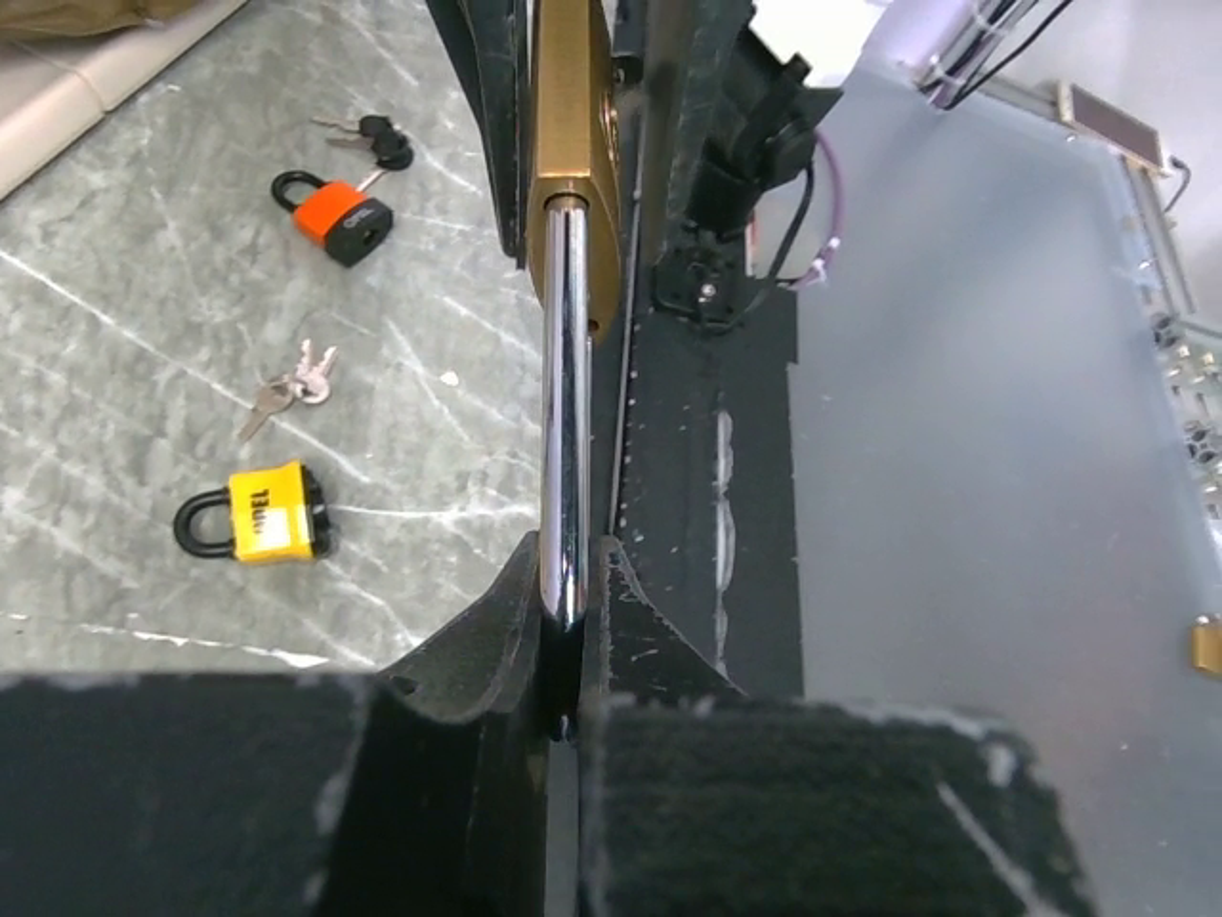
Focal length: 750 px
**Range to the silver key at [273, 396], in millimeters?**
about 410 millimeters

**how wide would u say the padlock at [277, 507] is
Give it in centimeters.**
about 4.4 centimeters

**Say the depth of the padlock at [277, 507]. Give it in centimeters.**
about 35.8 centimeters

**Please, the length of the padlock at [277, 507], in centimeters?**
about 7.0 centimeters

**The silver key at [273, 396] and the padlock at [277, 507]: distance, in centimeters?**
about 8.1 centimeters

